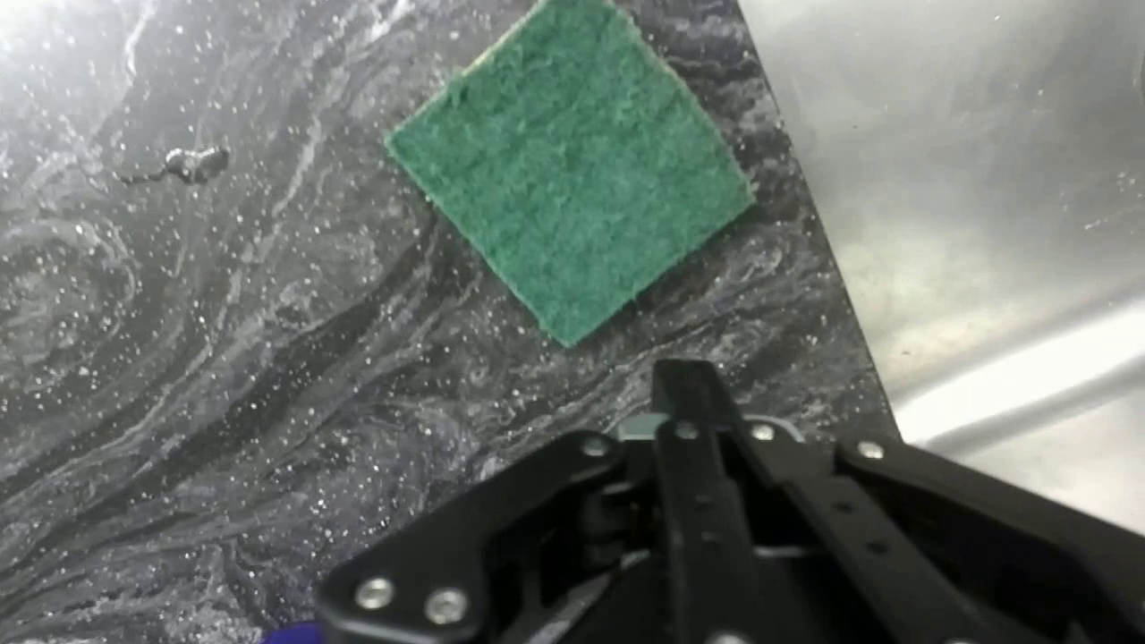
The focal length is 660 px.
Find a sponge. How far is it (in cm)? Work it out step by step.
Position in the image: (573, 170)
Edge pixels: (483, 54), (667, 270)
Span in pixels = √((667 - 483)² + (270 - 54)²) = 284 px
True span ≈ 8.0 cm
Distance = focal length · true span / span in pixels = 660 · 8.0 / 284 = 18.6 cm
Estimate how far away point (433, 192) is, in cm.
18.3
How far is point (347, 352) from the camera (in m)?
0.214
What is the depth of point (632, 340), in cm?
21.2
